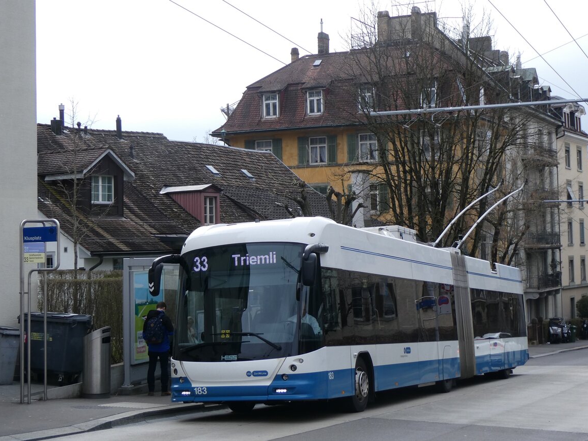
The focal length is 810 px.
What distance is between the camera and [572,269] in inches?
2725

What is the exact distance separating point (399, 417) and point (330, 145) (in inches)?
1597

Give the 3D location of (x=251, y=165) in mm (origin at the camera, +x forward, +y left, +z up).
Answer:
(44175, 2285, 2980)

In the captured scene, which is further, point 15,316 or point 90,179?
point 90,179

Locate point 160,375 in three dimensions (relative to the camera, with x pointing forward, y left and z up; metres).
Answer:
(15.77, 2.59, -3.01)

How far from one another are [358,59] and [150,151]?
13.7 metres

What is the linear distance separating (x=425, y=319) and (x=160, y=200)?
21.4m

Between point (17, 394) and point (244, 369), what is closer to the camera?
point (244, 369)

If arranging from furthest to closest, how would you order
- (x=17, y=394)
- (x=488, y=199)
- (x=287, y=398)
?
(x=488, y=199)
(x=17, y=394)
(x=287, y=398)

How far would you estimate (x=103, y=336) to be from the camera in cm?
1478

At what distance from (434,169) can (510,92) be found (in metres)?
4.06

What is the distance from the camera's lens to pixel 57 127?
35.7 meters

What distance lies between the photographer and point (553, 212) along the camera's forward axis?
53.2 metres

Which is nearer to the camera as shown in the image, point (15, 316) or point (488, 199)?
point (15, 316)

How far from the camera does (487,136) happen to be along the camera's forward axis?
1232 inches

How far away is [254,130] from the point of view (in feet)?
177

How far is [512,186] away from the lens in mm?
36998

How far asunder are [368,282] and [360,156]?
19228 millimetres

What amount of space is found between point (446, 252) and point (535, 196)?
2260 centimetres

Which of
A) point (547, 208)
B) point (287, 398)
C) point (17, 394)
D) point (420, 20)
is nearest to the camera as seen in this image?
point (287, 398)

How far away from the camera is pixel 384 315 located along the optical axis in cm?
1430

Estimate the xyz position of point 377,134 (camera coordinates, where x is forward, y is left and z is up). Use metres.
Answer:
(30.22, -3.10, 3.20)

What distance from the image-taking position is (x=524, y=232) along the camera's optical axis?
38.0m
